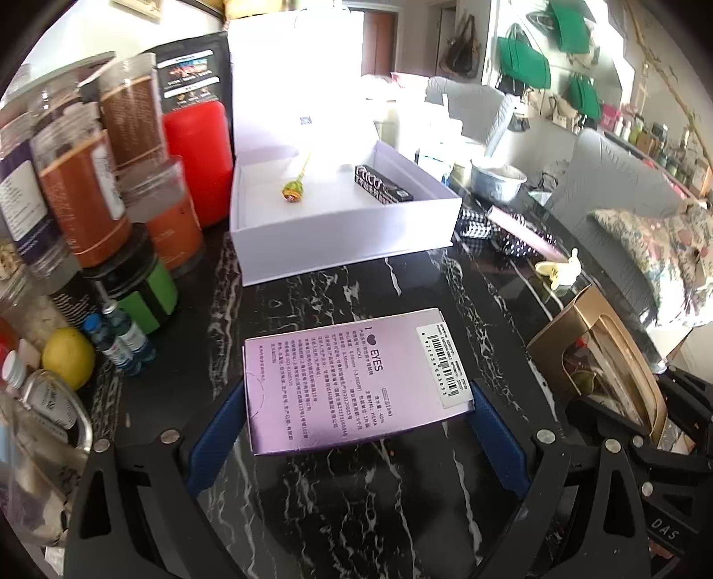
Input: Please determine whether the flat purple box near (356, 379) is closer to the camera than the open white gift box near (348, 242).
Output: Yes
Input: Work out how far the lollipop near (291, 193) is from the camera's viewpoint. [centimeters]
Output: About 31.7 cm
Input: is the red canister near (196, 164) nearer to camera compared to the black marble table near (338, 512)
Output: No
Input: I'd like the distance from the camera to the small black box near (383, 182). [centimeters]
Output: About 32.7 cm
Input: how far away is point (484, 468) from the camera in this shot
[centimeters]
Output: About 13.9 cm
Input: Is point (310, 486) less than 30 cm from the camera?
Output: Yes
